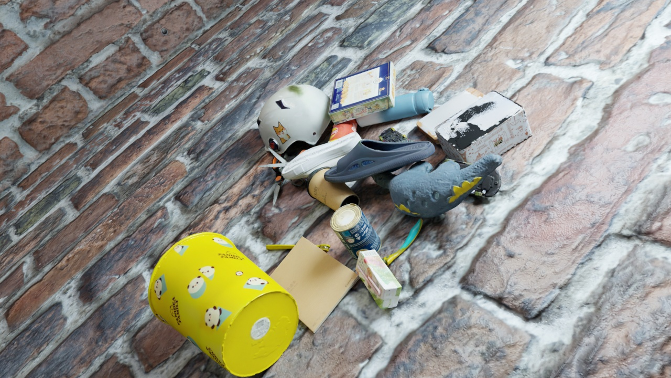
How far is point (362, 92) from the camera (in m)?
1.338
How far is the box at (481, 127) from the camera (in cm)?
116.1
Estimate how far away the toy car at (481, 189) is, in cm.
104.2
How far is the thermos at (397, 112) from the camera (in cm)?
134.0
